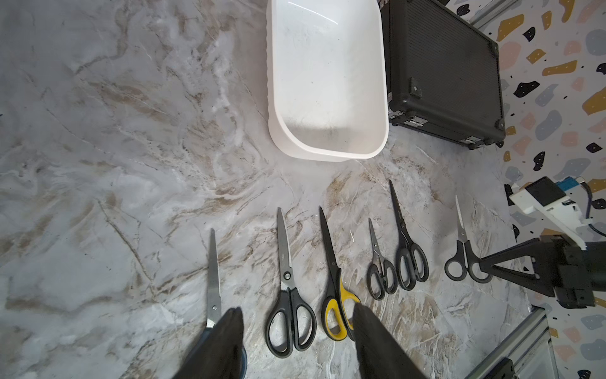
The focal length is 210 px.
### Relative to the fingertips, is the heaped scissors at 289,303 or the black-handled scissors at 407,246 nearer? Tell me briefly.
Nearer: the heaped scissors

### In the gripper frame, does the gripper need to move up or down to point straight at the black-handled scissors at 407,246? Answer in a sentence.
To aim directly at the black-handled scissors at 407,246, the end effector must shift, in its own frame, down.

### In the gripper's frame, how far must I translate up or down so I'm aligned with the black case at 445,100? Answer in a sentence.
The up/down offset of the black case at 445,100 from the tool axis, in the tool frame, is 6.1 cm up.

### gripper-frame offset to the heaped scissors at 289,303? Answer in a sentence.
The TCP reaches the heaped scissors at 289,303 after a tool-frame translation of 1.3 cm to the left, 14.5 cm down and 12.0 cm forward.

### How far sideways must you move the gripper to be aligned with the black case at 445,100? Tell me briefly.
Roughly 24.0 cm to the right for the black case.

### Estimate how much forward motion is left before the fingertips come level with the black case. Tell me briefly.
About 31.8 cm, forward only.

